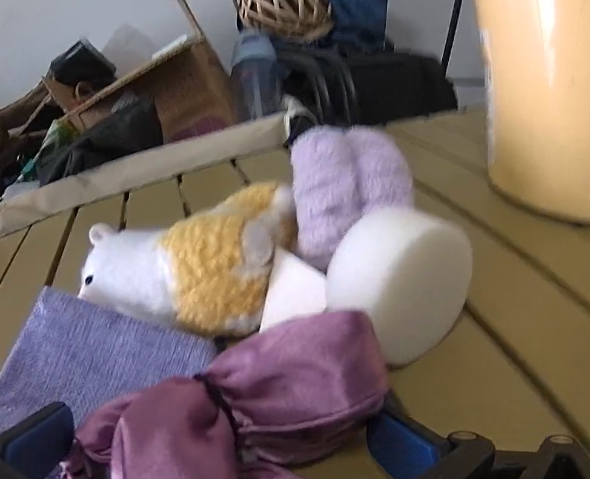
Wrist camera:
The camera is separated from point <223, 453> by 106mm.
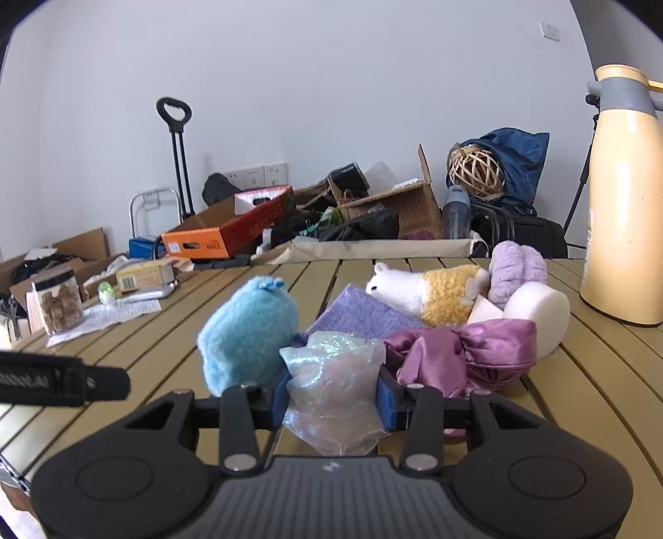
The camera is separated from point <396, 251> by 590mm.
